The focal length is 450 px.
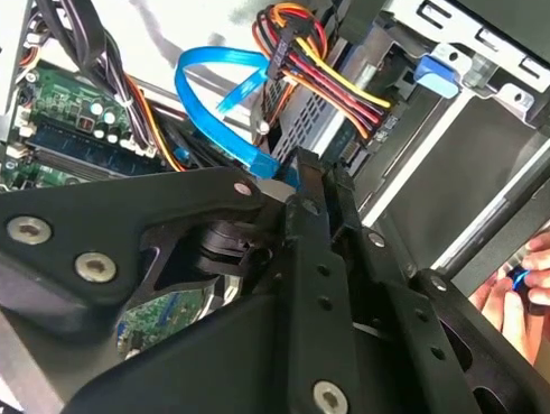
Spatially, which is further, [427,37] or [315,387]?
[427,37]

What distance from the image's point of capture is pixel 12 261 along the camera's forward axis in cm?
6.7

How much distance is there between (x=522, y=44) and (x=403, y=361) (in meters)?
0.121

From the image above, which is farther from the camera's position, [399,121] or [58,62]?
[58,62]

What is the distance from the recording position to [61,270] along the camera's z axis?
0.227 ft

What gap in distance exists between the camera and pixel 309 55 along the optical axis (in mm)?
167

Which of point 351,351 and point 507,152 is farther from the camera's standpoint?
point 507,152

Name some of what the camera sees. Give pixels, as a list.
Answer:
- flat cable [194,103]

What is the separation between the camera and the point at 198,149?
0.277m

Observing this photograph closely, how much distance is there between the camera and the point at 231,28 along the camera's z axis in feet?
0.998

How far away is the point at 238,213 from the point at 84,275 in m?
0.046

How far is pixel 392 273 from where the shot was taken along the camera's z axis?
0.117 m

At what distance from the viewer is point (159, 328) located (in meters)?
0.443

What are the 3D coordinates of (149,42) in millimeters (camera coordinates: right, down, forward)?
(-86, -113, 303)

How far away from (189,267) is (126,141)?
230 mm

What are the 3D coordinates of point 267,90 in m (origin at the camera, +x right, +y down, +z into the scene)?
(-0.005, -0.075, 0.286)

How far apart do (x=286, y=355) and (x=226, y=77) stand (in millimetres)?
281

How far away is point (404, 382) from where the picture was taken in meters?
0.082
